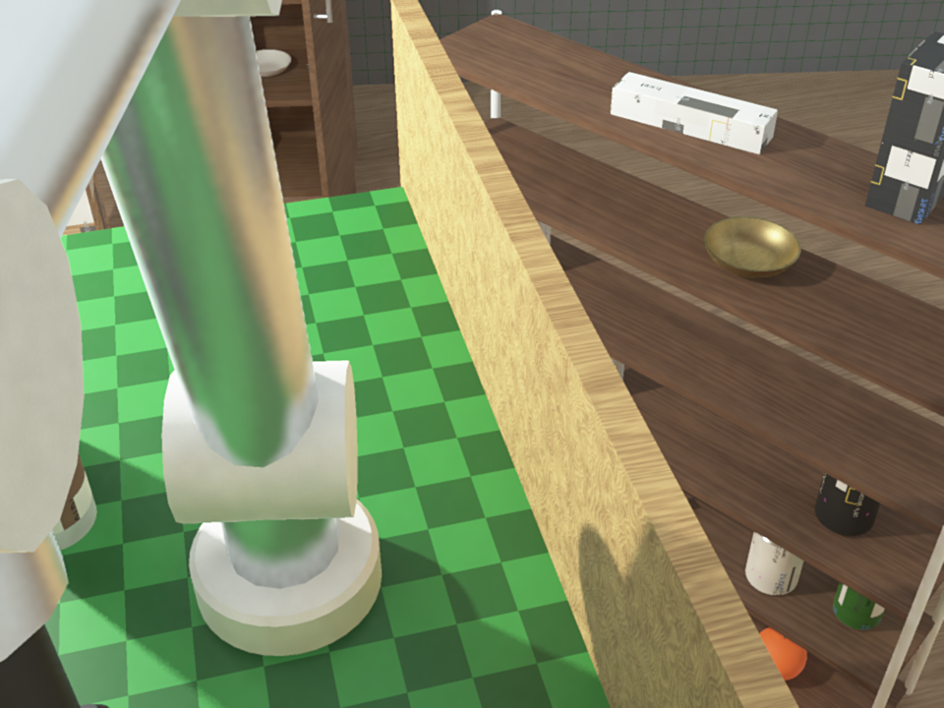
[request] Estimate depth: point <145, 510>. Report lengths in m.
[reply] ~0.734 m.
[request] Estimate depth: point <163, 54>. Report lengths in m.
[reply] ~0.369 m.
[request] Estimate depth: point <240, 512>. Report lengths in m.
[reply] ~0.590 m.
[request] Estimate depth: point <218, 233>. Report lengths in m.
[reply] ~0.439 m.
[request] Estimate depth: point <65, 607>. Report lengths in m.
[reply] ~0.677 m.
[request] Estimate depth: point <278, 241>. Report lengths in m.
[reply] ~0.471 m.
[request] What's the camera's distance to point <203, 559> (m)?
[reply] ~0.659 m.
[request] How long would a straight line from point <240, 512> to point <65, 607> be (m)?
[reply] ~0.164 m.
